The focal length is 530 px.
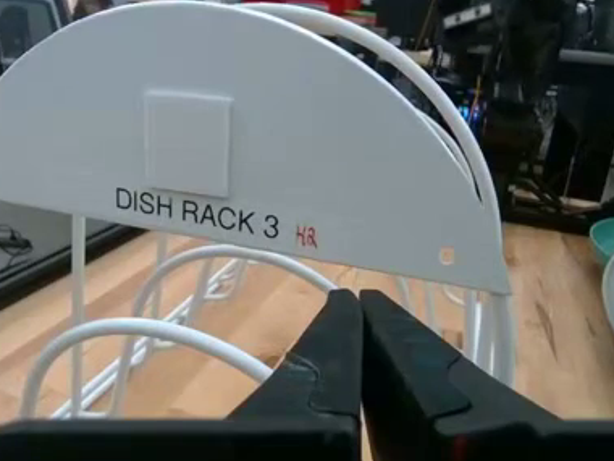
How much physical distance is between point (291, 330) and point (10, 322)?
22.0cm

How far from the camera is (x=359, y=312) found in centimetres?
9.2

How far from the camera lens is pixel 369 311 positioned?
0.307ft

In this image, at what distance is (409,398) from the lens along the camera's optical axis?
68mm

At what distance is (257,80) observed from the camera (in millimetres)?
122

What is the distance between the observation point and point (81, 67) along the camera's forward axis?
129mm

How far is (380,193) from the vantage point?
123 mm

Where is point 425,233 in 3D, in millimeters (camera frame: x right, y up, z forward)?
(28, -1, 122)

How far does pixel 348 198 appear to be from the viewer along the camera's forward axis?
124 millimetres

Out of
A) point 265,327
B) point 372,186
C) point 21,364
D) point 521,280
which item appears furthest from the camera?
point 521,280

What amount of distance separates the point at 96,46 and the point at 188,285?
1.235 feet

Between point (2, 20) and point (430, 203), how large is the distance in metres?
3.694

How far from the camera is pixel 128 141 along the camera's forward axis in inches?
5.15

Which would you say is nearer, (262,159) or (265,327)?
(262,159)

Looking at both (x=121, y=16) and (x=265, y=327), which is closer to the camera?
(x=121, y=16)

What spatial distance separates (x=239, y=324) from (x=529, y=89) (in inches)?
17.95

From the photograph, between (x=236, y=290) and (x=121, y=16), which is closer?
(x=121, y=16)

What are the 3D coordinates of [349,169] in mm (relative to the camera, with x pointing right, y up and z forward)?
(10, 14, 123)

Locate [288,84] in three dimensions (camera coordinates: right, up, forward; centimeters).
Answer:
(-0.4, 3.4, 12.1)

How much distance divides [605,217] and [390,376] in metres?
0.726

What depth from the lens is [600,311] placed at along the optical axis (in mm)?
507

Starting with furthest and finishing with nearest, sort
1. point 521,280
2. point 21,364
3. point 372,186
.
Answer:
point 521,280, point 21,364, point 372,186
